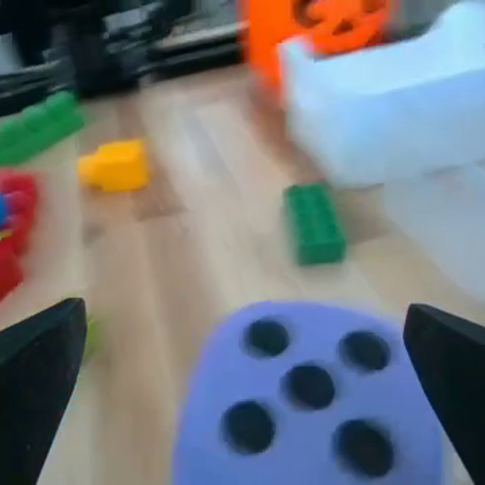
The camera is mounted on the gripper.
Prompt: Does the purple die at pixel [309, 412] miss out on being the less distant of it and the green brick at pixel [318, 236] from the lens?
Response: no

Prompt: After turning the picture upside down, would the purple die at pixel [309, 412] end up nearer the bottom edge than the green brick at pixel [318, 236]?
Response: no

